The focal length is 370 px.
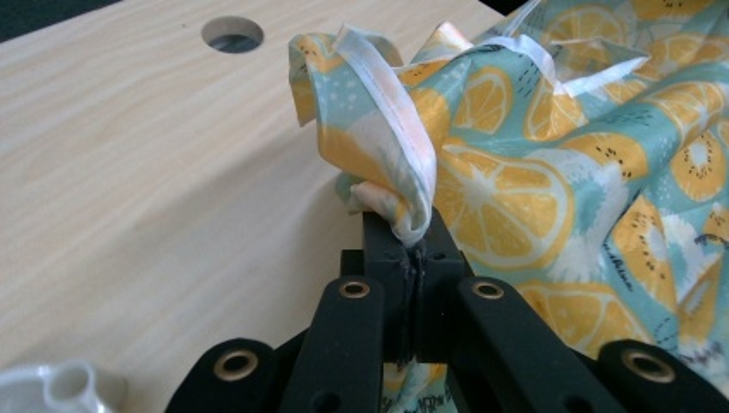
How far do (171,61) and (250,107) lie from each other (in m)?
0.074

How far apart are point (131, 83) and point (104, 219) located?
110 mm

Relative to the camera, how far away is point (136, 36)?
285 mm

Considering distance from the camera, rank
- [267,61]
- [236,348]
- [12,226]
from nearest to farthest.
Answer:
[236,348]
[12,226]
[267,61]

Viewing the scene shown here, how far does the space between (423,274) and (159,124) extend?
236 mm

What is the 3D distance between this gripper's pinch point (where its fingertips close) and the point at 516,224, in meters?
0.040

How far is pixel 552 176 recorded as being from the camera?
0.131 m

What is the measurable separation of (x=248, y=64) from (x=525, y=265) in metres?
0.260

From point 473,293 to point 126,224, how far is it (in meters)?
0.208

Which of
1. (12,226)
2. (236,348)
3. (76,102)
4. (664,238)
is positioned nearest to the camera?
(236,348)

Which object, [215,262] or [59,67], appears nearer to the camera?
[215,262]

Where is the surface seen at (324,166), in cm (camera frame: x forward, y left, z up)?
(25.7, 2.8, 2.8)

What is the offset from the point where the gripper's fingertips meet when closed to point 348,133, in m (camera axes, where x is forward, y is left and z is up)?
(-0.022, 0.014, 0.025)

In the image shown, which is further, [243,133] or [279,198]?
[243,133]

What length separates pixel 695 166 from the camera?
18.3 cm

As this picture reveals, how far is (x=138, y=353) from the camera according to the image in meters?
0.179

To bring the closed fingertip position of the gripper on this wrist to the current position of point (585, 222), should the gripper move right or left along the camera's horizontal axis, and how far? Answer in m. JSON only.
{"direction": "right", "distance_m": 0.067}

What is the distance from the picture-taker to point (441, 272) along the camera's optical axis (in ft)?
0.263

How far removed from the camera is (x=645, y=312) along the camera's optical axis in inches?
5.53

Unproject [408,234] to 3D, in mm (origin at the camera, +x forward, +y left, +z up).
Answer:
(89, -10, -7)

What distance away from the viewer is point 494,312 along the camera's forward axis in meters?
0.066

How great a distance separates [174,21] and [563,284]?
1.102 ft

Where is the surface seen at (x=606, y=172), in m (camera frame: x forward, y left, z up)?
(0.136, -0.089, 0.012)

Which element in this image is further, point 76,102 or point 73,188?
point 76,102

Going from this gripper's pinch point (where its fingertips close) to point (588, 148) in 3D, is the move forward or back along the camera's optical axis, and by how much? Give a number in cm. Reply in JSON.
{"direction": "forward", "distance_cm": 3.2}

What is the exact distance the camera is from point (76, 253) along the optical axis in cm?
19.6

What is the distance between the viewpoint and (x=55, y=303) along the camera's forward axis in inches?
7.20
